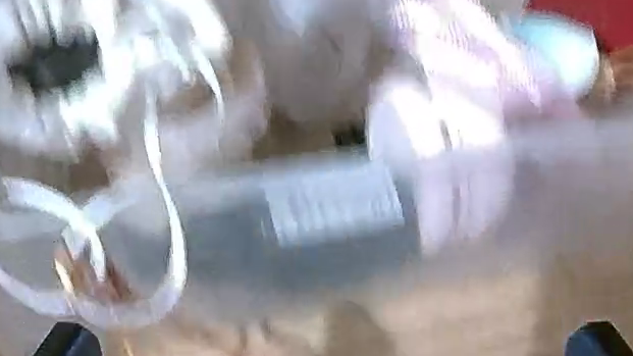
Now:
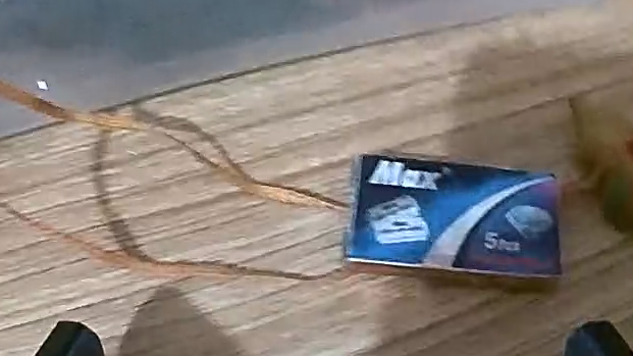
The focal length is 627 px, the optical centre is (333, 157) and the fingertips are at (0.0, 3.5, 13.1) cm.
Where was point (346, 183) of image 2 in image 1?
out of view
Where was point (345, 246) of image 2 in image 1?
out of view
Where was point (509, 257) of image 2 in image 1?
out of view
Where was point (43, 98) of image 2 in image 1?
[194, 318]
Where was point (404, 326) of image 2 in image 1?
out of view
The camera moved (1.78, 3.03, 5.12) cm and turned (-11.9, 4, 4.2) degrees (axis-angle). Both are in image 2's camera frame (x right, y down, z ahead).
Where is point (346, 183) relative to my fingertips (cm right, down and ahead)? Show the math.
In image 1: out of view, so can't triangulate
Depth ≈ 15.3 cm
Right of the camera = (x − centre x) × depth / focal length = (346 − 333) × 15.3 / 627 = 0.3 cm
Down from the camera = (y − centre y) × depth / focal length = (183 − 157) × 15.3 / 627 = 0.6 cm
Offset = (right, down, depth) − fingertips = (0.3, 0.6, 15.3) − (0.0, 3.5, 13.1) = (0.3, -2.9, 2.2) cm
Would the fingertips close on that exact spot? no
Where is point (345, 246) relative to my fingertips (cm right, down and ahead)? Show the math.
In image 1: out of view, so can't triangulate
Depth ≈ 13.3 cm
Right of the camera = (x − centre x) × depth / focal length = (345 − 333) × 13.3 / 627 = 0.3 cm
Down from the camera = (y − centre y) × depth / focal length = (246 − 157) × 13.3 / 627 = 1.9 cm
Offset = (right, down, depth) − fingertips = (0.3, 1.9, 13.3) − (0.0, 3.5, 13.1) = (0.3, -1.6, 0.2) cm
Would the fingertips close on that exact spot? maybe
